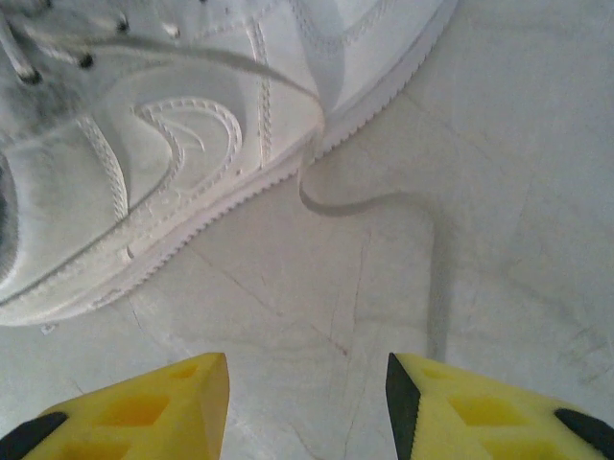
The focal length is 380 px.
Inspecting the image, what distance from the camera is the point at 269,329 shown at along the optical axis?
18.4cm

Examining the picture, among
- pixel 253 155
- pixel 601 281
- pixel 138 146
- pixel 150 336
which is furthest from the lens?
pixel 150 336

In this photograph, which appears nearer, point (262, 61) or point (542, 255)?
point (262, 61)

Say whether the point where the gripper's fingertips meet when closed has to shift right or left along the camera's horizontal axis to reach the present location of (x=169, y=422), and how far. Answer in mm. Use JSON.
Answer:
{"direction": "left", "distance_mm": 24}

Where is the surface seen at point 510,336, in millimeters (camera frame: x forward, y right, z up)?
(167, 93, -47)

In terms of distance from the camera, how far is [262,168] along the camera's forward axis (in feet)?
0.465

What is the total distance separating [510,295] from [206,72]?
0.154 metres

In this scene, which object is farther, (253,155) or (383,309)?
(383,309)

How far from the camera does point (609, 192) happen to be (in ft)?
0.529

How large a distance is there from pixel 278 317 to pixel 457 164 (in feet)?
0.361

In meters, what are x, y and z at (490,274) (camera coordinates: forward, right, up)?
(0.168, 0.084, -0.019)

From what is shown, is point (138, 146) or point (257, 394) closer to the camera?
point (138, 146)

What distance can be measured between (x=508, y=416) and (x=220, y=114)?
0.350 ft

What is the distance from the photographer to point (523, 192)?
166 mm

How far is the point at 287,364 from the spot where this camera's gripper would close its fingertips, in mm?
94

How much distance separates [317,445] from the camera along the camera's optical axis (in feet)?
0.589

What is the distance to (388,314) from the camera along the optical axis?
175mm

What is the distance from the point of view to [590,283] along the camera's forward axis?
16.2cm

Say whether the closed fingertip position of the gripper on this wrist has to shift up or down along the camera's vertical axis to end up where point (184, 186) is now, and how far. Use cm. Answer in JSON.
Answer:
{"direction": "up", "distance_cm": 5.0}

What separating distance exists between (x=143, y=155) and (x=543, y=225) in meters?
0.164

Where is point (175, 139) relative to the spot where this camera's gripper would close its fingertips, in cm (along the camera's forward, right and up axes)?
(2.3, -4.1, 6.3)

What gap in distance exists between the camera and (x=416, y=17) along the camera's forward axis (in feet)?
0.465

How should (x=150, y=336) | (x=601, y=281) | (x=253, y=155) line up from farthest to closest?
(x=150, y=336) → (x=601, y=281) → (x=253, y=155)

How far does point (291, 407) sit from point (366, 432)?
37 mm

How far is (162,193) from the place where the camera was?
0.410ft

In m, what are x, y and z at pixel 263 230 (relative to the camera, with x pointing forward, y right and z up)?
(0.184, -0.019, 0.001)

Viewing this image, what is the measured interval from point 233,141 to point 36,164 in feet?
0.181
